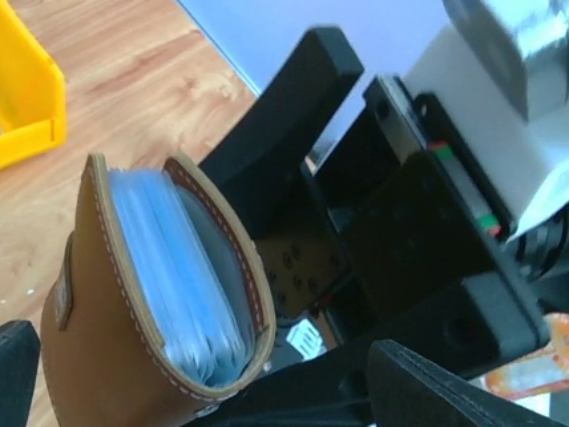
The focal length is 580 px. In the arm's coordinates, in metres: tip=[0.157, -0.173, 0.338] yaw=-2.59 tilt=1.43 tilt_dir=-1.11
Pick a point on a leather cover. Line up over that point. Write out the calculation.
Leather cover: at (125, 398)
Going straight down, the gripper lands at: (197, 339)
Error right in the image ≈ -0.009 m
Error up in the image ≈ -0.012 m
Image right, in the arm's axes = (cos(yaw), sin(yaw)) = (cos(-2.59), sin(-2.59)) = (-0.852, -0.524)
Image up, in the arm's axes = (-sin(yaw), cos(yaw)) = (0.524, -0.852)
Move = error right × image right + error up × image up = -0.009 × (-0.852, -0.524) + (-0.012) × (0.524, -0.852) = (0.001, 0.015) m
New position = tip + move = (0.157, -0.173) + (0.001, 0.015) = (0.158, -0.158) m
Distance to move = √(0.001² + 0.015²) = 0.015 m
Lined up already (within 0.02 m)? 0.015 < 0.02, so yes
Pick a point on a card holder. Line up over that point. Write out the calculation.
Card holder: at (156, 315)
Going straight down, the gripper lands at: (197, 339)
Error right in the image ≈ -0.018 m
Error up in the image ≈ -0.003 m
Image right, in the arm's axes = (cos(yaw), sin(yaw)) = (cos(-2.59), sin(-2.59)) = (-0.852, -0.524)
Image up, in the arm's axes = (-sin(yaw), cos(yaw)) = (0.524, -0.852)
Move = error right × image right + error up × image up = -0.018 × (-0.852, -0.524) + (-0.003) × (0.524, -0.852) = (0.014, 0.012) m
New position = tip + move = (0.157, -0.173) + (0.014, 0.012) = (0.171, -0.161) m
Distance to move = √(0.014² + 0.012²) = 0.018 m
Lined up already (within 0.02 m)? 0.018 < 0.02, so yes
